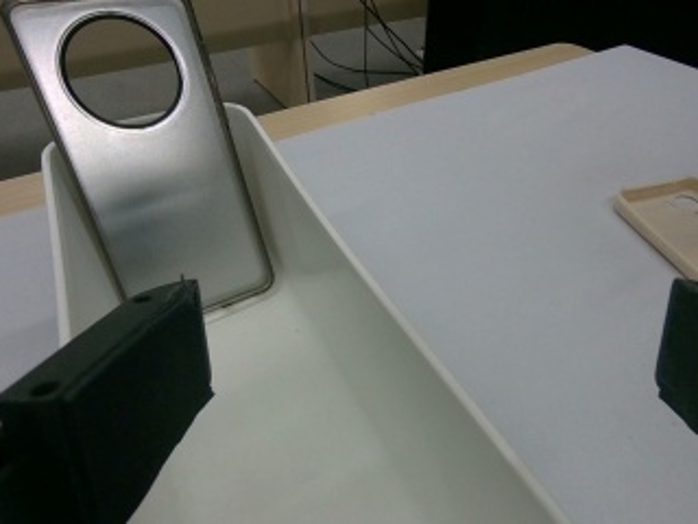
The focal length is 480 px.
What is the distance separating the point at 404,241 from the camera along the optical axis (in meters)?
0.324

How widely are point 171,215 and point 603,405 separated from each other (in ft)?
0.796

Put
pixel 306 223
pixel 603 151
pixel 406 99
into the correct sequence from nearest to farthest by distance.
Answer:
pixel 306 223 < pixel 603 151 < pixel 406 99

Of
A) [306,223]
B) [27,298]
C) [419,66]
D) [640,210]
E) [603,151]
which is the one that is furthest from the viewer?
[419,66]

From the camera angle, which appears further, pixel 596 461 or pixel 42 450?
pixel 596 461

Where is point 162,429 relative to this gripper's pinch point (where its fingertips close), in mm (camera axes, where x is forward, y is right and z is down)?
(-32, -51, 20)

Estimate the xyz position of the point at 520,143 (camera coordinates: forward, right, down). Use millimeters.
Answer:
(418, 156, -108)

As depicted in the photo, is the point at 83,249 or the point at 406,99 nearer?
the point at 83,249

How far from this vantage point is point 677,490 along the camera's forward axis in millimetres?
194

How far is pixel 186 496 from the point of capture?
0.204 m

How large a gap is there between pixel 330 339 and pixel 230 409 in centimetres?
5.8

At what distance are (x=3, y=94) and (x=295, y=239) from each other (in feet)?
8.517

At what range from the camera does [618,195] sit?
34.1 cm

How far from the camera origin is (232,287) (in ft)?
0.919

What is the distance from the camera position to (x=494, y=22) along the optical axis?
4.613 ft

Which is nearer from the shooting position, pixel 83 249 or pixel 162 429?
pixel 162 429

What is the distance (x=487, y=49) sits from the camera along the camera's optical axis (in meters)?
1.463

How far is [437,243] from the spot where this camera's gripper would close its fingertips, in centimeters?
21.4

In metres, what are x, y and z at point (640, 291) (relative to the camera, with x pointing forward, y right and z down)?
(0.280, 0.183, 0.018)

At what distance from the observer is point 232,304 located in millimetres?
283

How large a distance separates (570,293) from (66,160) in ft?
0.921

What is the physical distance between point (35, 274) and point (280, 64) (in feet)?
5.615

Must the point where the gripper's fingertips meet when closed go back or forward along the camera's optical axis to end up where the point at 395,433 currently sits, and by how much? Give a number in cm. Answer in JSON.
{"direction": "forward", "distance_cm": 7.9}

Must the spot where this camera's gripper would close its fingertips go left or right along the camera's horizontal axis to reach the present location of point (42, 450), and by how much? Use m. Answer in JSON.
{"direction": "left", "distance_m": 0.057}

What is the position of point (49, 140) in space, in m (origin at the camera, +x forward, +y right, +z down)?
(1.914, -1.137, -0.463)

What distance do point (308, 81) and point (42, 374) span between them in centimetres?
182.5

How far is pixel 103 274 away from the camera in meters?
0.245
